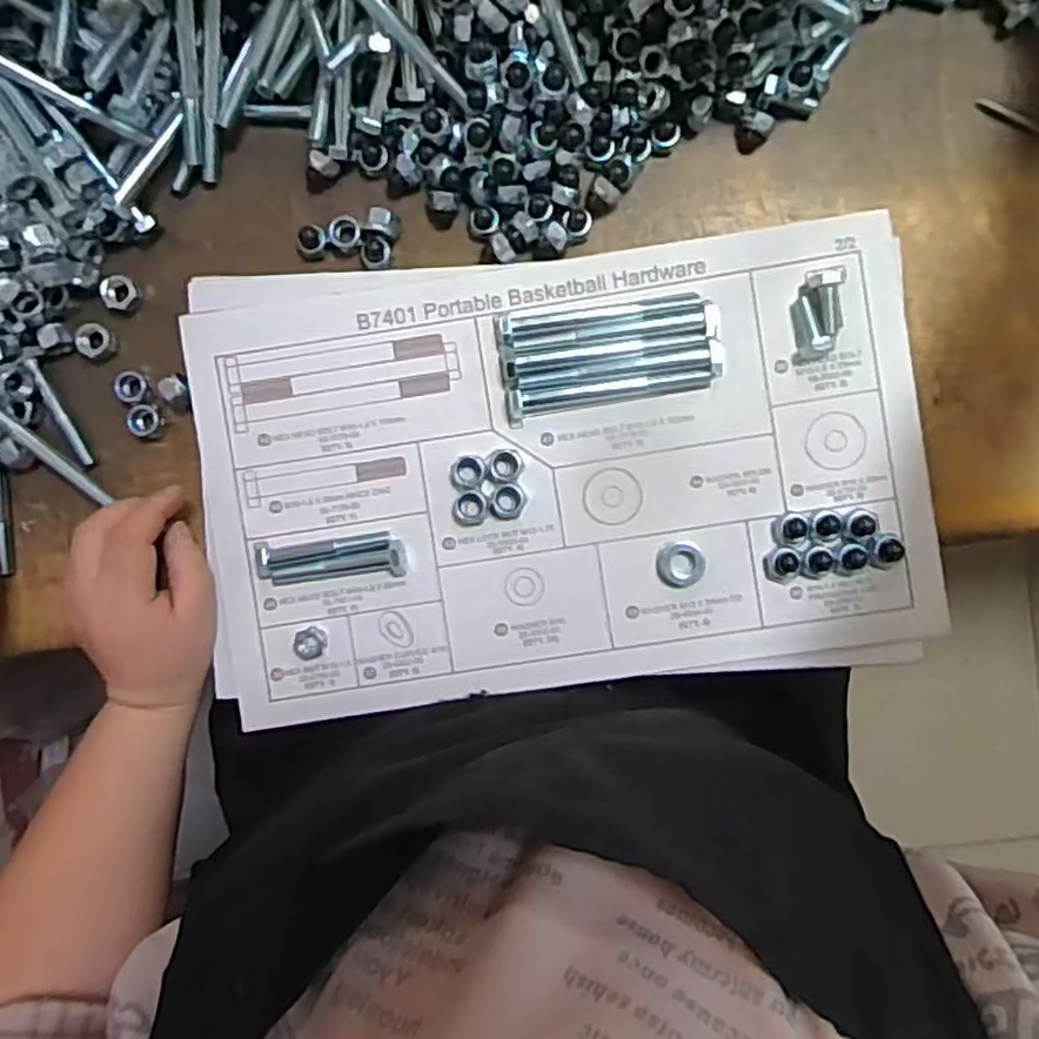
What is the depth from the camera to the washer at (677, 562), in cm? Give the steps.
Opposite edges: (655, 564), (705, 564)
Actual size across the line of sight ~ 2.7 cm
Apparent size = 705 - 655 = 50 px
Focal length ~ 770 px
Depth = focal length * actual size / apparent size = 770 * 2.7 / 50 = 41.6 cm
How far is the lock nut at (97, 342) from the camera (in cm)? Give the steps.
Opposite edges: (73, 342), (116, 342)
Actual size across the line of sight ~ 2.3 cm
Apparent size = 116 - 73 = 43 px
Depth = focal length * actual size / apparent size = 770 * 2.3 / 43 = 41.2 cm
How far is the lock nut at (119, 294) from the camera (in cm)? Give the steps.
Opposite edges: (98, 294), (140, 294)
Actual size across the line of sight ~ 2.3 cm
Apparent size = 140 - 98 = 42 px
Depth = focal length * actual size / apparent size = 770 * 2.3 / 42 = 42.2 cm
